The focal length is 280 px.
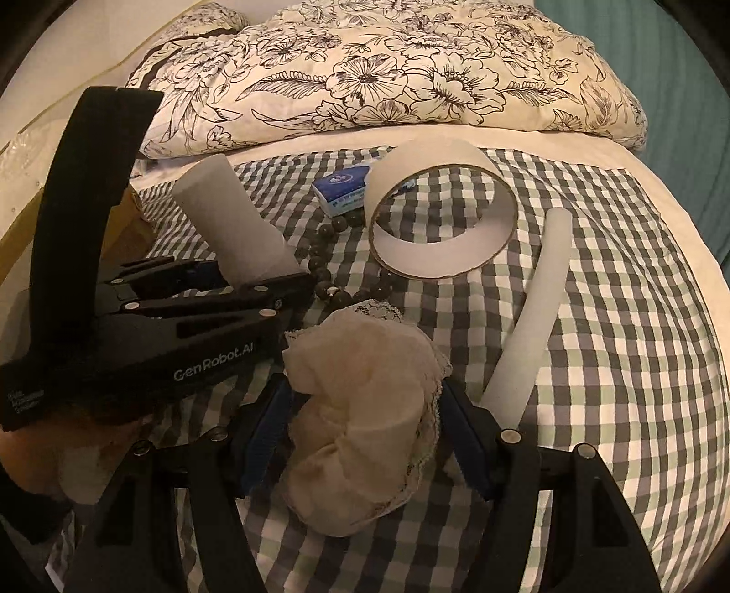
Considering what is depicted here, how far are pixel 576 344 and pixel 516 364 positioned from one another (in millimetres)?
41

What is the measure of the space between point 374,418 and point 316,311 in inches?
3.51

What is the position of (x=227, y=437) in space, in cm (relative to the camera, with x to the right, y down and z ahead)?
(-4.0, 3.8, 6.9)

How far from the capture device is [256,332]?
0.311 feet

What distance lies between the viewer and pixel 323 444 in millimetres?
93

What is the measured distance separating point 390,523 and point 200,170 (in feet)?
0.558

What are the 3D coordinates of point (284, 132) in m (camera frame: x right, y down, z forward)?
(-0.113, -0.248, 0.333)

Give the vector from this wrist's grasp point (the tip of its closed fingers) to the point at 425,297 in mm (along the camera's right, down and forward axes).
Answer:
(34, -42, 30)

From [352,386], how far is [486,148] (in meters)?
0.261

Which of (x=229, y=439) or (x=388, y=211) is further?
(x=388, y=211)

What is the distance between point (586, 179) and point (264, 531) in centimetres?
36.0

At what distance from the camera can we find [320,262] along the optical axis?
0.615ft

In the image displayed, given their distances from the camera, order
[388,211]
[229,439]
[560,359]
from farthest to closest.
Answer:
[388,211]
[560,359]
[229,439]

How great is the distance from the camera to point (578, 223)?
6.31 inches

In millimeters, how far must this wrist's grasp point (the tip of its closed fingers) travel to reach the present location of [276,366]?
52

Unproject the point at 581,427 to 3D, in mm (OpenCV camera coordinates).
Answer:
(103, 57, 95)

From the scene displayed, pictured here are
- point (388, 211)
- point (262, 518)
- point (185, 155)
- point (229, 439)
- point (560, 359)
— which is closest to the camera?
point (229, 439)

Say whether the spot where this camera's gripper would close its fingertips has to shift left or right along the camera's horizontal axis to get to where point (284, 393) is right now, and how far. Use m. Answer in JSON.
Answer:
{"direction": "left", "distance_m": 0.030}

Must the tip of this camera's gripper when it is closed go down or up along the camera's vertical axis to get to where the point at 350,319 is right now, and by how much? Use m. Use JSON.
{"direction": "up", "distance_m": 0.032}

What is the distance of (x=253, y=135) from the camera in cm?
33.6

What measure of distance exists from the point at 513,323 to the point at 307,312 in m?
0.118

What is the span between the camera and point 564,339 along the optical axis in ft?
0.400

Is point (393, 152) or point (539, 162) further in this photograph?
point (539, 162)

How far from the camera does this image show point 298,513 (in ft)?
0.283

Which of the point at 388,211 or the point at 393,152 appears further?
the point at 388,211

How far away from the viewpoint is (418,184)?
217 mm

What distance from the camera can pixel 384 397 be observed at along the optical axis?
90 mm
